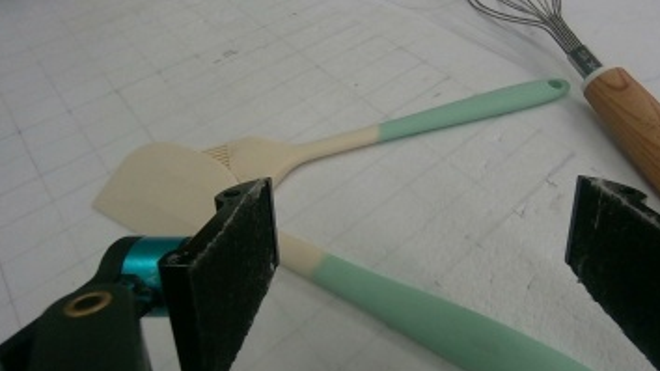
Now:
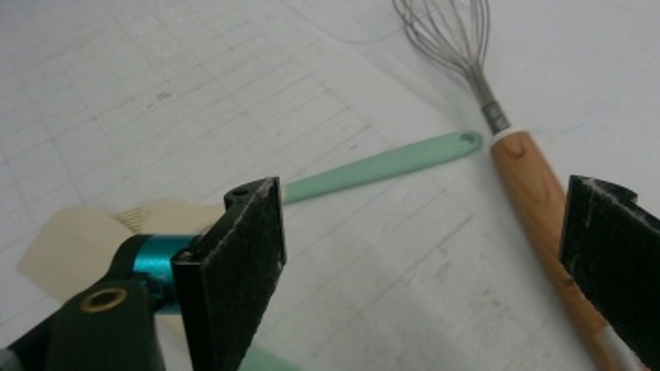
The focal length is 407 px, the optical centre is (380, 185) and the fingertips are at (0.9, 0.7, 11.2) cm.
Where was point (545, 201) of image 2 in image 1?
out of view
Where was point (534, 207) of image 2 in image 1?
[648, 133]
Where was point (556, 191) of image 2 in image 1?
out of view
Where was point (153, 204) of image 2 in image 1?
[239, 142]
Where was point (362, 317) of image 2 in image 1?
[482, 246]
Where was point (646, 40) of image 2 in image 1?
out of view
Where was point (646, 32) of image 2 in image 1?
out of view
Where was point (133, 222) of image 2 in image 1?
[221, 158]
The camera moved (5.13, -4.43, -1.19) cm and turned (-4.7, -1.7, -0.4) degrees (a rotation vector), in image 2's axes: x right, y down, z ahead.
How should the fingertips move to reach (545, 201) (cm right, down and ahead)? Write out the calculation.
Match in image 1: out of view, so can't triangulate
Depth ~ 17.5 cm
Right of the camera = (x - centre x) * depth / focal length = (545 - 380) * 17.5 / 407 = 7.1 cm
Down from the camera = (y - centre y) * depth / focal length = (201 - 185) * 17.5 / 407 = 0.7 cm
From the fingertips = (right, down, depth) - fingertips = (7.1, 0.7, 17.5) - (0.9, 0.7, 11.2) = (6.2, 0.0, 6.3) cm
Between the fingers? no
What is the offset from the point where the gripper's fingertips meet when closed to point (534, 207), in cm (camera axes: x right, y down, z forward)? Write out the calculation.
Match in image 1: (648, 133)
Lens distortion: small
Corrected for the turn = (648, 133) rotated by (4.7, 1.7, 0.4) degrees = (670, 99)
Parallax in x = 670 - 534 = 136 px
Pixels from centre = 670 - 380 = 290 px
Depth = (focal length * move right - pixels from centre * move ahead) / parallax = (407 * 5.13 - 290 * (-1.19)) / 136 = (2087.91 - (-345.1)) / 136 = 2433.01 / 136 = 17.9 cm
Right of the camera = (x - centre x) * depth / focal length = (534 - 380) * 17.9 / 407 = 6.8 cm
Down from the camera = (y - centre y) * depth / focal length = (207 - 185) * 17.9 / 407 = 1.0 cm
From the fingertips = (right, down, depth) - fingertips = (6.8, 1.0, 17.9) - (0.9, 0.7, 11.2) = (5.9, 0.3, 6.7) cm
Between the fingers? no
